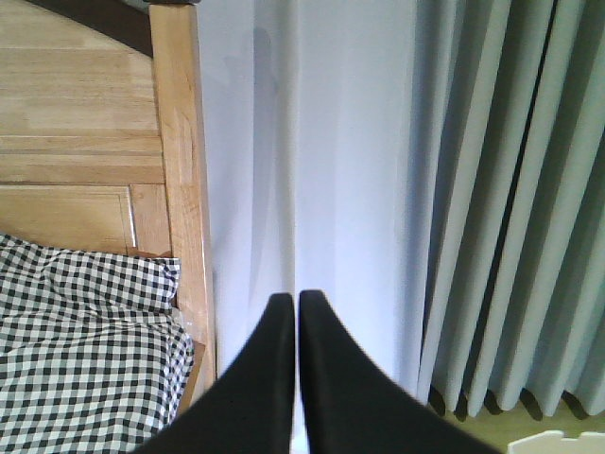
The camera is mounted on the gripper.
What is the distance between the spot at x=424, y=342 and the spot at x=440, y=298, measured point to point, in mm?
Straight line: 136 mm.

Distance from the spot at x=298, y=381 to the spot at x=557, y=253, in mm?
That's roughly 1177 mm.

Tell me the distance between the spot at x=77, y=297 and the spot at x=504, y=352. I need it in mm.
Somewhere around 1046 mm.

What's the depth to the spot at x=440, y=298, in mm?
1130 mm or so.

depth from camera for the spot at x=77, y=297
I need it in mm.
Looks like 814 mm.

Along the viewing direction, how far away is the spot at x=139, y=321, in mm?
I'd say 800 mm.

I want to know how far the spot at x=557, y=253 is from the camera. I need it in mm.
1107 mm from the camera.

